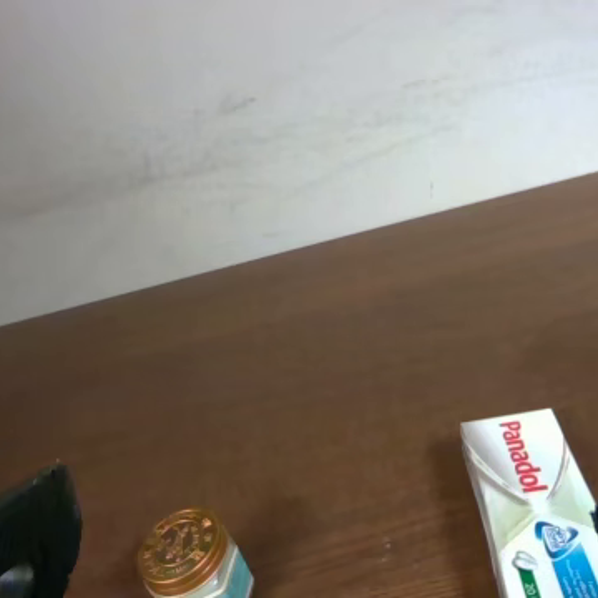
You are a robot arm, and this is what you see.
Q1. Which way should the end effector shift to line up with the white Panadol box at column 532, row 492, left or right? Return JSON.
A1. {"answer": "right"}

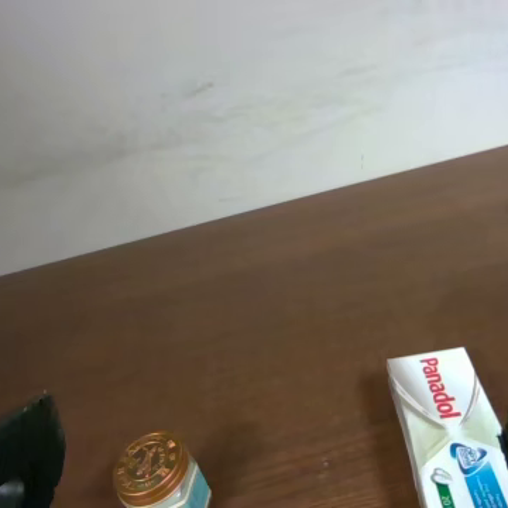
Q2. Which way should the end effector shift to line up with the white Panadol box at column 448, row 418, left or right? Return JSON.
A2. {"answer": "right"}

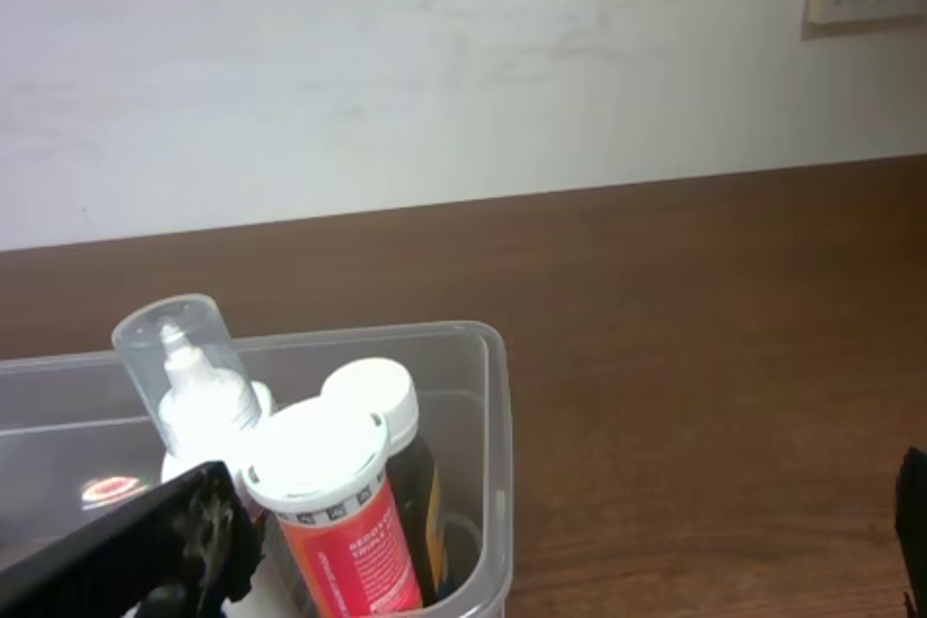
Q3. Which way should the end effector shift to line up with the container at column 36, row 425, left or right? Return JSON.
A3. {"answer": "left"}

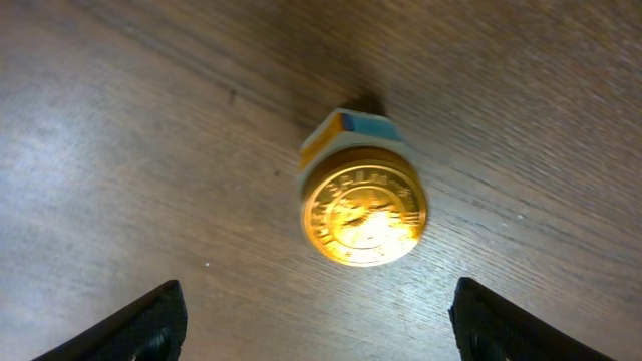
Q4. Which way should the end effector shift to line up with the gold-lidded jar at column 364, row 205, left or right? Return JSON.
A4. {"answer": "right"}

